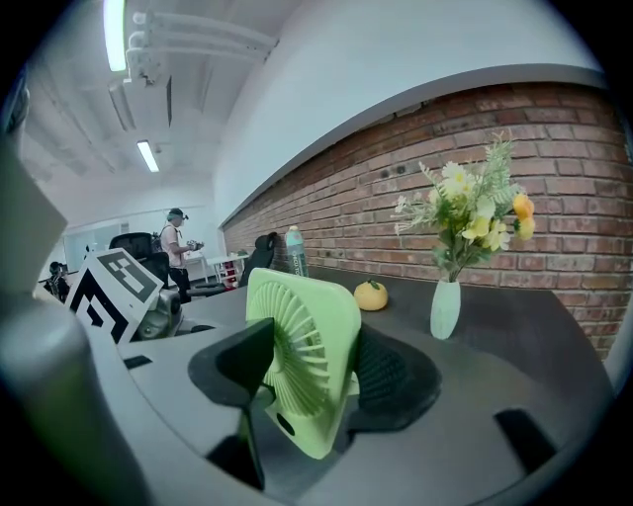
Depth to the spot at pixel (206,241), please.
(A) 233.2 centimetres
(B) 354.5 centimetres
(B)
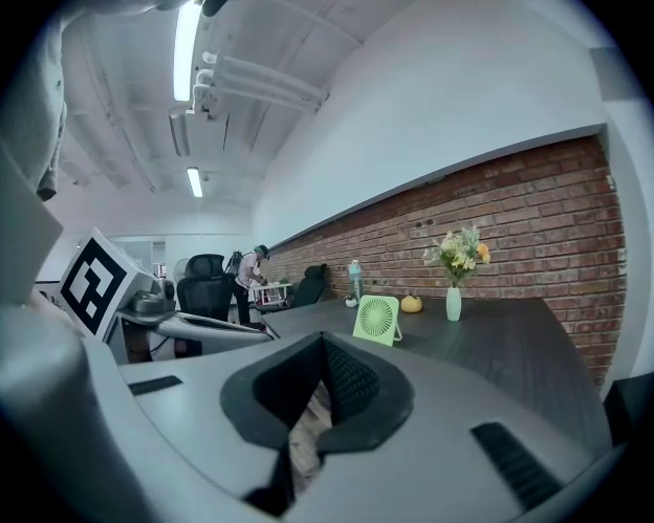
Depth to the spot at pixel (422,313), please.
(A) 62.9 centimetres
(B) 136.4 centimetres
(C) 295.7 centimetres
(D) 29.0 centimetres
(A)
